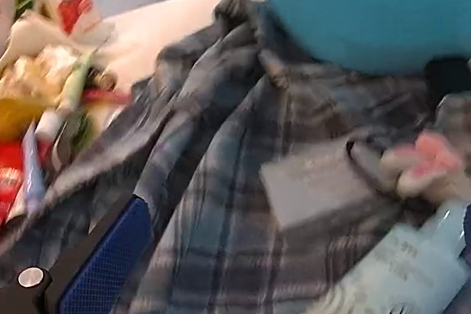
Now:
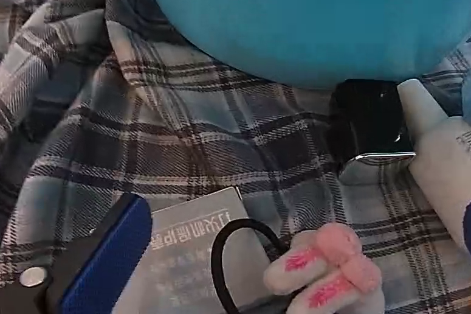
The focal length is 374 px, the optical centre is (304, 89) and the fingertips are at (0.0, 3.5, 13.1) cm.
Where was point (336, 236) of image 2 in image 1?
[427, 138]
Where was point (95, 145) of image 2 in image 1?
[261, 125]
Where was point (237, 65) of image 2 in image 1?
[356, 67]
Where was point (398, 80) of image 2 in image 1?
[469, 55]
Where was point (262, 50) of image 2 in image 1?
[369, 50]
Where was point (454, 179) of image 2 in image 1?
out of view
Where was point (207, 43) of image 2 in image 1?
[333, 55]
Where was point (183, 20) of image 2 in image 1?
[313, 42]
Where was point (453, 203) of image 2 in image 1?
out of view
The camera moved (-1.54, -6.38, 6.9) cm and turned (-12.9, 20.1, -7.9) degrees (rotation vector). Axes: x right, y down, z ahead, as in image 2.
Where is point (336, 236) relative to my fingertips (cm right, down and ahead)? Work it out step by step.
Same point in image 1: (427, 138)
Lens distortion: small
Without the rotation = (427, 138) rotated by (12.9, -20.1, 7.9) degrees = (289, 59)
Disparity in y = 59 − 236 = -177 px
Pixels from centre = 59 − 89 = -30 px
Depth = (focal length × move down − pixels from centre × move ahead) ÷ disparity = (374 × (-6.38) − (-30) × 6.9) ÷ (-177) = (-2386.12 − (-207)) ÷ (-177) = -2179.12 ÷ (-177) = 12.3 cm
Right of the camera ≈ 1.1 cm
Down from the camera ≈ 5.1 cm
From the fingertips = (right, down, depth) − fingertips = (1.1, 5.1, 12.3) − (0.0, 3.5, 13.1) = (1.1, 1.6, -0.8) cm
Would closing now pinch that exact spot? maybe
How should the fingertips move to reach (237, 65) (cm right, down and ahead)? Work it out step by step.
Same point in image 1: (356, 67)
Lens distortion: small
Without the rotation = (356, 67) rotated by (12.9, -20.1, 7.9) degrees = (231, -23)
Disparity in y = -23 − 65 = -88 px
Pixels from centre = -23 − 89 = -112 px
Depth = (focal length × move down − pixels from centre × move ahead) ÷ disparity = (374 × (-6.38) − (-112) × 6.9) ÷ (-88) = (-2386.12 − (-772.8)) ÷ (-88) = -1613.32 ÷ (-88) = 18.3 cm
Right of the camera = (x − centre x) × depth ÷ focal length = (237 − 304) × 18.3 ÷ 374 = -3.3 cm
Down from the camera = (y − centre y) × depth ÷ focal length = (65 − 89) × 18.3 ÷ 374 = -1.2 cm
From the fingertips = (right, down, depth) − fingertips = (-3.3, -1.2, 18.3) − (0.0, 3.5, 13.1) = (-3.3, -4.7, 5.2) cm
Would closing now pinch that exact spot? no
